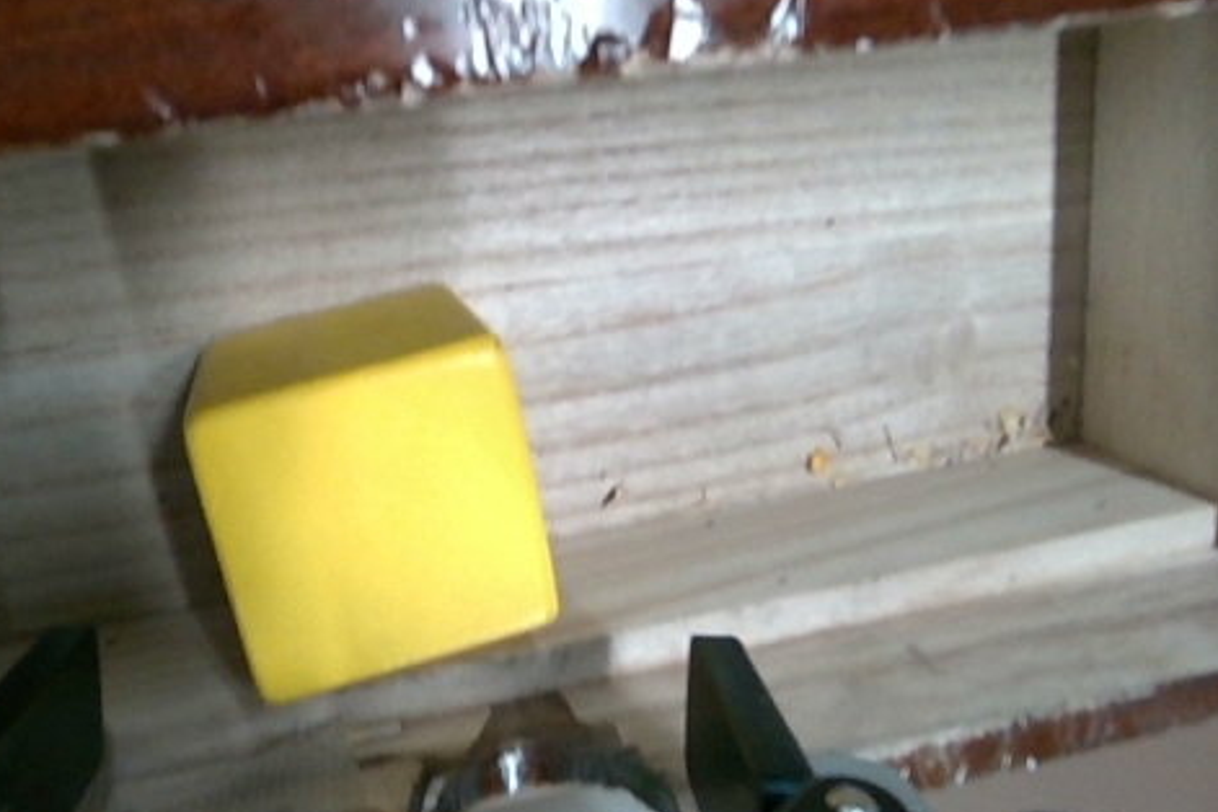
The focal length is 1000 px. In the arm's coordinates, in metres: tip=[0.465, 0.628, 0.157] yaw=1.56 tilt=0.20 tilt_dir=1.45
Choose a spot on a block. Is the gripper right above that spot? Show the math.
Block: at (355, 433)
Going straight down, the gripper lands at: (403, 660)
Error right in the image ≈ -0.007 m
Error up in the image ≈ 0.041 m
Image right, in the arm's axes = (cos(yaw), sin(yaw)) = (cos(1.56), sin(1.56)) = (0.011, 1.000)
Image up, in the arm's axes = (-sin(yaw), cos(yaw)) = (-1.000, 0.011)
Move = error right × image right + error up × image up = -0.007 × (0.011, 1.000) + 0.041 × (-1.000, 0.011) = (-0.041, -0.007) m
Target = tip + move = (0.465, 0.628) + (-0.041, -0.007) = (0.424, 0.621) m
Distance to move = √((-0.041)² + (-0.007)²) = 0.042 m
Lined up (within 0.02 m)? 0.042 ≥ 0.02, so no
